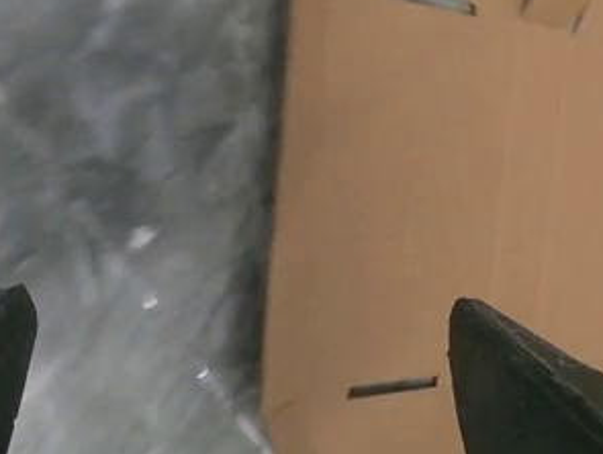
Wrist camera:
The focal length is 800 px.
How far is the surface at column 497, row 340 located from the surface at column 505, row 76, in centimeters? approximately 17.2 cm
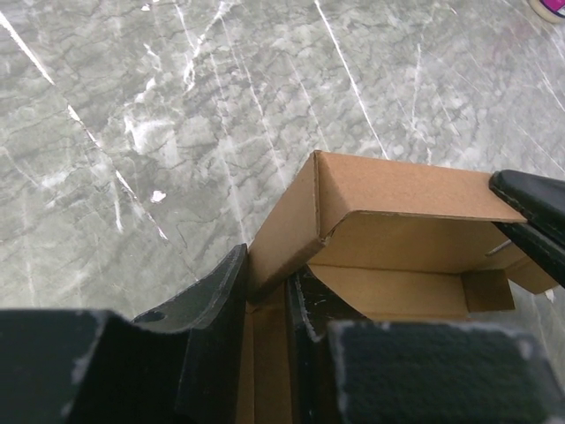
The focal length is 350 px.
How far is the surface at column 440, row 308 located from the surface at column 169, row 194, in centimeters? approximately 15.0 cm
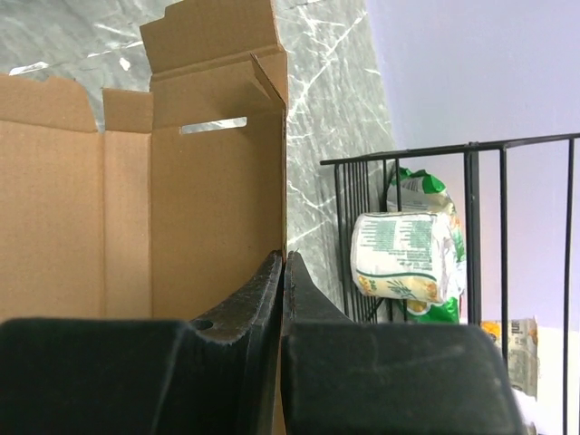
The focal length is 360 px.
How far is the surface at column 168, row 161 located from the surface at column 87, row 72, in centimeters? approximately 6.5 cm
